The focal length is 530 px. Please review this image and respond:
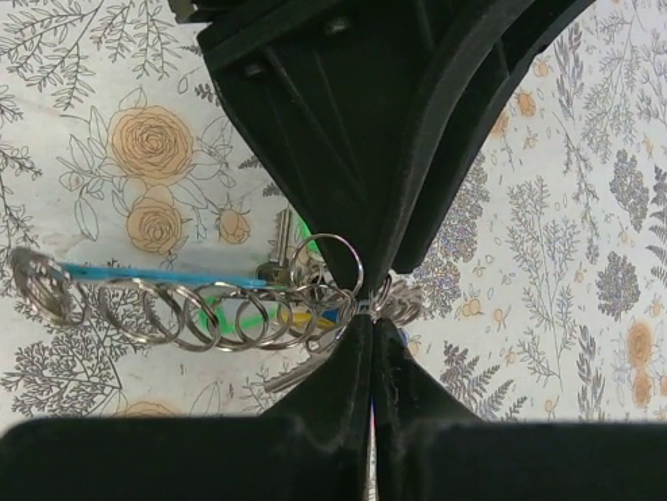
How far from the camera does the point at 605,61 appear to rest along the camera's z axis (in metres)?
0.447

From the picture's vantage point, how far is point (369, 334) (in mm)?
126

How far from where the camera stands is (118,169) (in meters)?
0.263

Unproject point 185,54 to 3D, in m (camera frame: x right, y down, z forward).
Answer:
(-0.076, -0.101, 0.281)

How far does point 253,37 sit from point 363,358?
75mm

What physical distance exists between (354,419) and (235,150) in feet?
0.763

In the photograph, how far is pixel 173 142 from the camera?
0.275 meters

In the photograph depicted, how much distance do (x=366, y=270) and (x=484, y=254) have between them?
23.7 cm

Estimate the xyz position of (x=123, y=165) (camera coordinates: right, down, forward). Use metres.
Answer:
(-0.101, -0.041, 0.264)

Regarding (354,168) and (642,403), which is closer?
(354,168)

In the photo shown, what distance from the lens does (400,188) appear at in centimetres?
12.9

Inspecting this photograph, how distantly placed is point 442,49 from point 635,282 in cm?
43.3

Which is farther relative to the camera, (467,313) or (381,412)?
(467,313)

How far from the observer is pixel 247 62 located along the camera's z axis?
13.2 centimetres

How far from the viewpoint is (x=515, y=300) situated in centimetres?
37.9

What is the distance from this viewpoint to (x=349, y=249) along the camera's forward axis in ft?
0.495

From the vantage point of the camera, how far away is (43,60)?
0.824 feet

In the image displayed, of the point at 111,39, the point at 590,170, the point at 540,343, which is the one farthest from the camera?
the point at 590,170

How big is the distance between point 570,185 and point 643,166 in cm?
10.8

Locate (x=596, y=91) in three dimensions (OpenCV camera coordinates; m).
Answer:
(0.226, -0.137, 0.438)

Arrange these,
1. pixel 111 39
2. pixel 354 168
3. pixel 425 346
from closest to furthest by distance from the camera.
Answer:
pixel 354 168
pixel 111 39
pixel 425 346

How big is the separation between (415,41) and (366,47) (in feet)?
0.042

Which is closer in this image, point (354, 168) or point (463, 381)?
point (354, 168)
